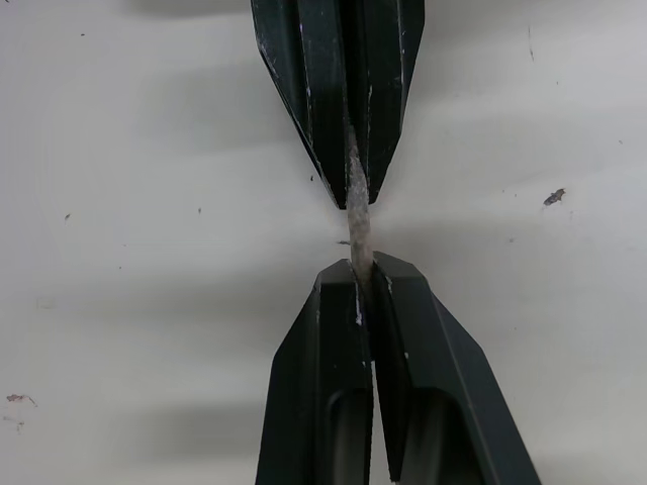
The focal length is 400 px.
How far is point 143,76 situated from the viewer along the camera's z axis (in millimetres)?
115

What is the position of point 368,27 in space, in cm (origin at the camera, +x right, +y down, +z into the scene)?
(0.9, -4.1, 7.6)

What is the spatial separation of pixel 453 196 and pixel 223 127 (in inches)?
2.67

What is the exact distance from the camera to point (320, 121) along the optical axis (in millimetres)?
81

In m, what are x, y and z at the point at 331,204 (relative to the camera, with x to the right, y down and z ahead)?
(0.002, -0.010, 0.110)

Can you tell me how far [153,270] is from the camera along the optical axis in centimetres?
10.8

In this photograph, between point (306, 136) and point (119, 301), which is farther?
point (119, 301)

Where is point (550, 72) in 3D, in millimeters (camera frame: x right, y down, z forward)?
(69, -51, 118)

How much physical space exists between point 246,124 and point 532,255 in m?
0.089

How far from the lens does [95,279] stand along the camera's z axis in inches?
4.22

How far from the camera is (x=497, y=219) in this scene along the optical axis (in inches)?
4.39

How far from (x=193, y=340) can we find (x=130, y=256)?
0.029m

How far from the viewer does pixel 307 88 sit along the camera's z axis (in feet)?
0.257

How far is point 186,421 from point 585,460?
10.5cm

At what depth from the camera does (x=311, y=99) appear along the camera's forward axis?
0.260 ft

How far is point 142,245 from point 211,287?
0.023m

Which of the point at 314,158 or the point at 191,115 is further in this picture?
the point at 191,115

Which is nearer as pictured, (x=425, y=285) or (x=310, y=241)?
(x=425, y=285)

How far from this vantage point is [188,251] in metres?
0.108

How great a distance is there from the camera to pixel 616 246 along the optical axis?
0.366 feet
